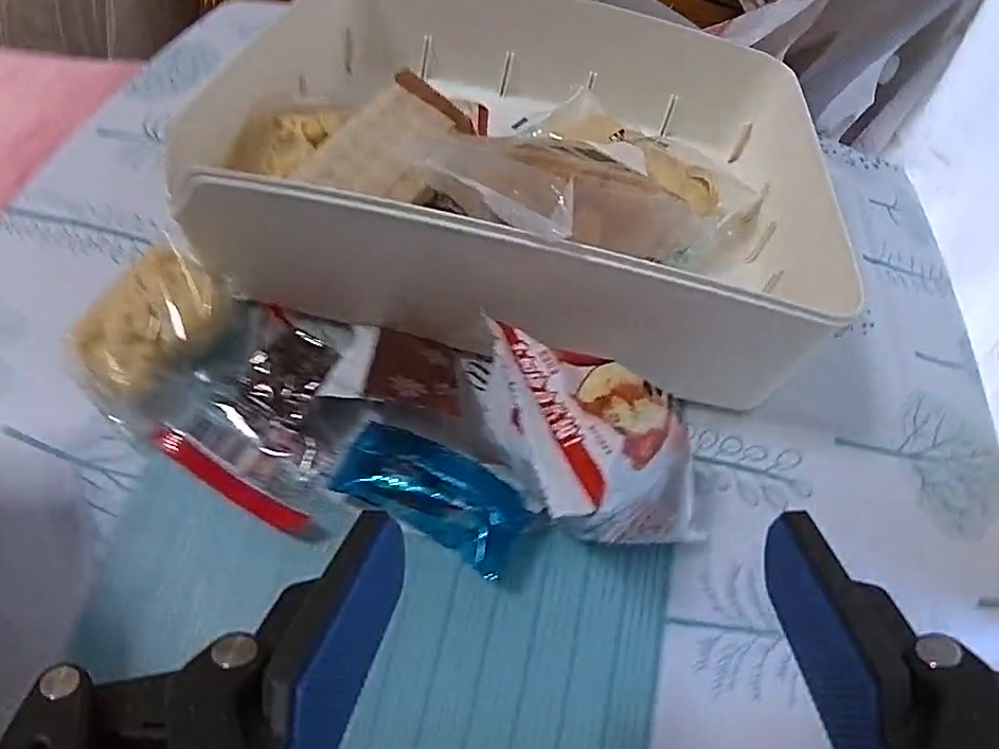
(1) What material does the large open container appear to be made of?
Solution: Rigid plastic
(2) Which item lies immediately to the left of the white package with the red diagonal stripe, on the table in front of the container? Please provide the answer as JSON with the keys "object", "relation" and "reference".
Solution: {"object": "shiny blue wrapped snack", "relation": "immediately to the left of", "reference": "white package with the red diagonal stripe"}
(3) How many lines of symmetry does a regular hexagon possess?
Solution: A regular hexagon possesses six lines of symmetry.
(4) The blue snack at [429, 495] less wide than 6cm? Answer yes or no.
Solution: yes
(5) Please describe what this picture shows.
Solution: The picture shows a gripper with blue-padded jaws facing several wrapped snacks on a patterned tablecloth, with a white container holding more packages behind them.
(6) In three-dimensional space, how far apart are the blue snack at [429, 495] and the white box at [477, 278]? No need to be exact.
Solution: 9cm
